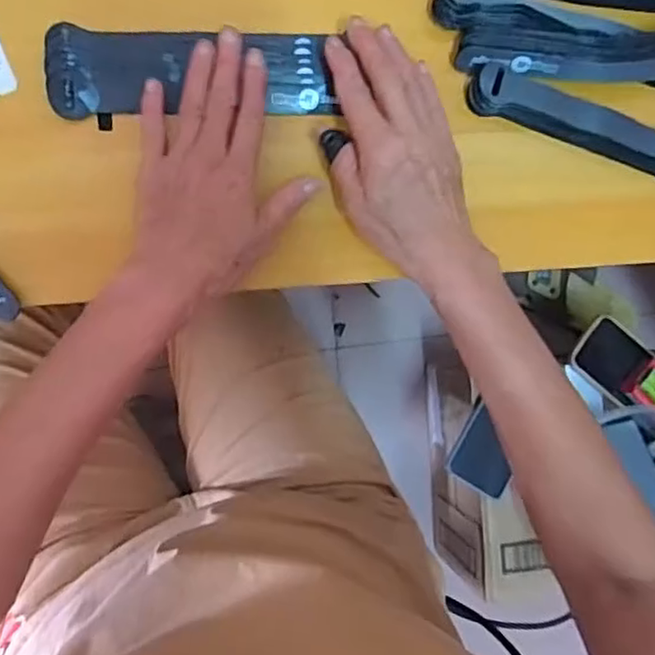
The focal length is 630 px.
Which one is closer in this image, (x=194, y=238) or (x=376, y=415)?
(x=194, y=238)

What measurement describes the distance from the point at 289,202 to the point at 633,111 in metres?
0.25

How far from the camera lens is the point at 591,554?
356mm

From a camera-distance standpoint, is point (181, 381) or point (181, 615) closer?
point (181, 615)

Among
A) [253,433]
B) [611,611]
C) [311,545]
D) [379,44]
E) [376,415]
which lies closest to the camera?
[611,611]

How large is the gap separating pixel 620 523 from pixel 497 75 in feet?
0.91

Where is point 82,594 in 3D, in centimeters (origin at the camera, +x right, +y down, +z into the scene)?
(-16.6, 17.9, 43.5)

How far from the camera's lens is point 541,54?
0.41m

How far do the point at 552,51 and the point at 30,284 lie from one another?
1.195ft

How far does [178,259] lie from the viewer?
33.9 centimetres

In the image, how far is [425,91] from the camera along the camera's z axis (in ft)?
1.27

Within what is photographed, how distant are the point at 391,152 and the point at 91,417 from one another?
218 millimetres

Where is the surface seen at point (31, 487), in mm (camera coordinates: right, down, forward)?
(-141, 75, 302)

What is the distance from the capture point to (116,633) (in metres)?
0.37

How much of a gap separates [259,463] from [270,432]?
0.03 meters

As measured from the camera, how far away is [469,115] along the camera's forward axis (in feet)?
1.41

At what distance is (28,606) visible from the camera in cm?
46.9

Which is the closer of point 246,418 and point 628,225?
point 628,225

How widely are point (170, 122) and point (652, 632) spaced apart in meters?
0.38

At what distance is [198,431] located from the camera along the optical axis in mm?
544

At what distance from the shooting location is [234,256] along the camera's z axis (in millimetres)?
358

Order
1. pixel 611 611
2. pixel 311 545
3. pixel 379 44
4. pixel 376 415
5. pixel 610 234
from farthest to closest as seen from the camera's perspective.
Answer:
pixel 376 415 → pixel 610 234 → pixel 311 545 → pixel 379 44 → pixel 611 611

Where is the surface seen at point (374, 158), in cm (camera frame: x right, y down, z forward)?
(2.7, -10.0, 36.7)
